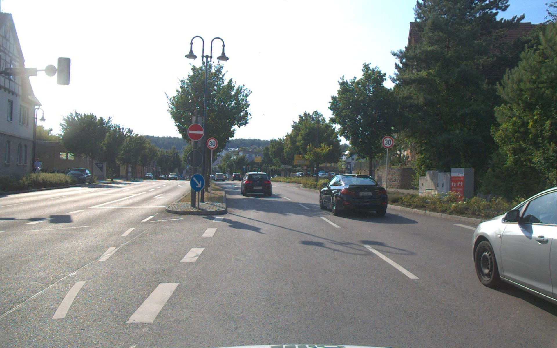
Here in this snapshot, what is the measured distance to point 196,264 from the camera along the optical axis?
761cm

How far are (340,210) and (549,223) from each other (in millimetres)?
10618

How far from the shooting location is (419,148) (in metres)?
27.9

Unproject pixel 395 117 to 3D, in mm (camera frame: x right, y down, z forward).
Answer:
(6041, -2752, 25111)

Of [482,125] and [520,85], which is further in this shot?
[482,125]

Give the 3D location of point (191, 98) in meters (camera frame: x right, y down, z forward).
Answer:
(-5.58, -4.25, 28.59)

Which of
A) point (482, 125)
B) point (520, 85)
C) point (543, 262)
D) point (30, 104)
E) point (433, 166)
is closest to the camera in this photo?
point (543, 262)

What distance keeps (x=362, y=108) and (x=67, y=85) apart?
15641mm

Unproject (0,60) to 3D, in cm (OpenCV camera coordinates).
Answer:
(-2002, -748, 3319)

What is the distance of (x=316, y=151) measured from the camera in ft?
142

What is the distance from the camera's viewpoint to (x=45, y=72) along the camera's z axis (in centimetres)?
2395

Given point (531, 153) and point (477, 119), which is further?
point (477, 119)

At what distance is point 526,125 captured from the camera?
57.4ft

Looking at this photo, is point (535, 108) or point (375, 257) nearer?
point (375, 257)

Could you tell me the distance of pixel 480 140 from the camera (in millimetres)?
22929

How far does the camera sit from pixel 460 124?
926 inches

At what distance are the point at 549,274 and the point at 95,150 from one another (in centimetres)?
5117

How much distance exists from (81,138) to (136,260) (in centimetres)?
4531

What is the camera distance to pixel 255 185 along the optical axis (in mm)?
28104

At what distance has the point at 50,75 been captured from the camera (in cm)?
2431

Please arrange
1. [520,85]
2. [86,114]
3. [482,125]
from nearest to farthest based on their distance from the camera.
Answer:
[520,85] < [482,125] < [86,114]

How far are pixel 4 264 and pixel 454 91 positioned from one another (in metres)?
23.3

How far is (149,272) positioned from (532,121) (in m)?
15.2
